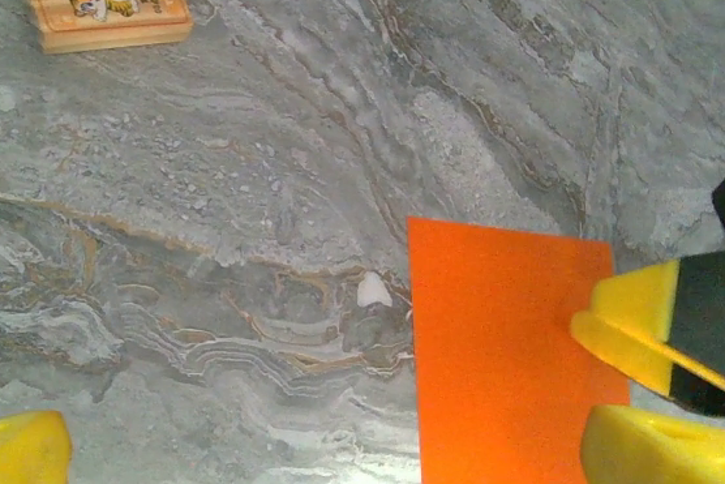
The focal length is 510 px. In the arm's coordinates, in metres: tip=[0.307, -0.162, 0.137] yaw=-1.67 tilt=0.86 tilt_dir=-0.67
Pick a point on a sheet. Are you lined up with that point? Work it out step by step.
Sheet: pixel (505, 401)
Spot straight below the gripper: (153, 404)
Gap right in the picture ≈ 0.198 m
Gap up in the picture ≈ -0.004 m
Picture right, in the arm's axes = (cos(yaw), sin(yaw)) = (cos(-1.67), sin(-1.67)) = (-0.099, -0.995)
Picture up, in the arm's axes = (-sin(yaw), cos(yaw)) = (0.995, -0.099)
Move = gap right × picture right + gap up × picture up = 0.198 × (-0.099, -0.995) + (-0.004) × (0.995, -0.099) = (-0.024, -0.197) m
New position = tip + move = (0.307, -0.162) + (-0.024, -0.197) = (0.283, -0.359) m
Distance to move = √((-0.024)² + (-0.197)²) = 0.198 m
Lined up (within 0.02 m)? 0.198 ≥ 0.02, so no
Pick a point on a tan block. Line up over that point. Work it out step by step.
Tan block: pixel (104, 4)
Spot straight below the gripper: (153, 404)
Gap right in the picture ≈ -0.035 m
Gap up in the picture ≈ 0.151 m
Picture right, in the arm's axes = (cos(yaw), sin(yaw)) = (cos(-1.67), sin(-1.67)) = (-0.099, -0.995)
Picture up, in the arm's axes = (-sin(yaw), cos(yaw)) = (0.995, -0.099)
Move = gap right × picture right + gap up × picture up = -0.035 × (-0.099, -0.995) + 0.151 × (0.995, -0.099) = (0.154, 0.020) m
New position = tip + move = (0.307, -0.162) + (0.154, 0.020) = (0.461, -0.142) m
Distance to move = √(0.154² + 0.020²) = 0.155 m
Lined up already (within 0.02 m)? 0.155 ≥ 0.02, so no
